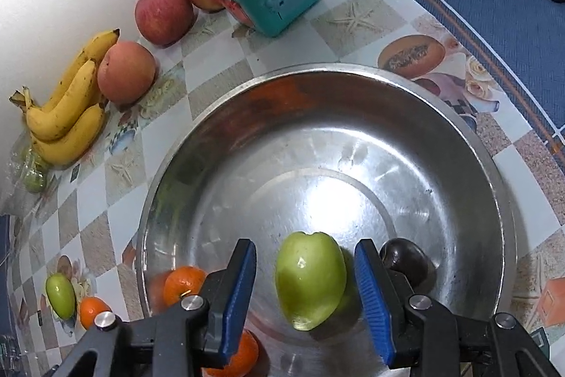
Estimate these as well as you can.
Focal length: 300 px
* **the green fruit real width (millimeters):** 37
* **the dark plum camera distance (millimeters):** 137
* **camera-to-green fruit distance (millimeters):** 135
